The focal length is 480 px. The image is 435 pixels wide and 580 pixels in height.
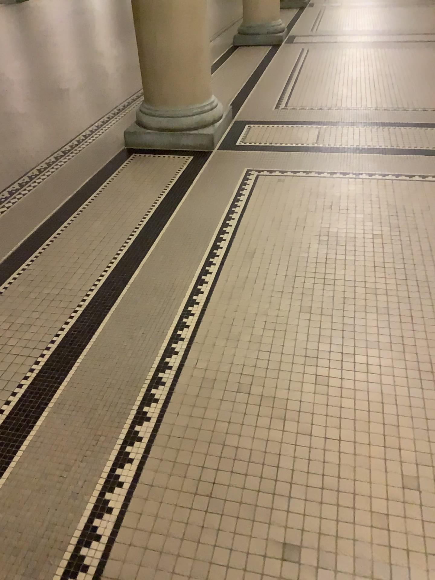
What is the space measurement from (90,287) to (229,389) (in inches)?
36.7

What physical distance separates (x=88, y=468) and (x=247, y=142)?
292 centimetres

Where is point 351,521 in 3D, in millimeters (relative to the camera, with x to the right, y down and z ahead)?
(365, 643, 1302)

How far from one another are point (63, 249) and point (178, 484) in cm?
159

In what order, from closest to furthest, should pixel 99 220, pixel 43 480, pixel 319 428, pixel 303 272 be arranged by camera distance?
pixel 43 480
pixel 319 428
pixel 303 272
pixel 99 220

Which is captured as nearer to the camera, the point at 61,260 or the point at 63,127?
the point at 61,260

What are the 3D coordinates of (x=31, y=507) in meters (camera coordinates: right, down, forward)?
(-0.53, 0.64, 1.38)

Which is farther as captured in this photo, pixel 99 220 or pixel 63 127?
pixel 63 127

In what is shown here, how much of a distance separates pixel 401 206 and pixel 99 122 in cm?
307

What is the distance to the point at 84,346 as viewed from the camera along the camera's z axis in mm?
1935

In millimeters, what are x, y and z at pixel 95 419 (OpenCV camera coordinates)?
(-412, 460, 1634)

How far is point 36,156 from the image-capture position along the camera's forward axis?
3.89 metres

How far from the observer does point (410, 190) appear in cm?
296

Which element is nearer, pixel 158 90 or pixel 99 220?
pixel 99 220

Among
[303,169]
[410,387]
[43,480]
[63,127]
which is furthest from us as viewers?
[63,127]

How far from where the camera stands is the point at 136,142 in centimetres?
377

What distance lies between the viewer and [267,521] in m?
1.31

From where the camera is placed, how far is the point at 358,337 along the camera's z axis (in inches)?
74.8

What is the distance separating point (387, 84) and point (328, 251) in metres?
3.38

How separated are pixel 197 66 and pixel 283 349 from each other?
2.54 meters

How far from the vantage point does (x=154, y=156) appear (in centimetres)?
371

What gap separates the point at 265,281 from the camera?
2252 mm

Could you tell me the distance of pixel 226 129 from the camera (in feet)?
13.3
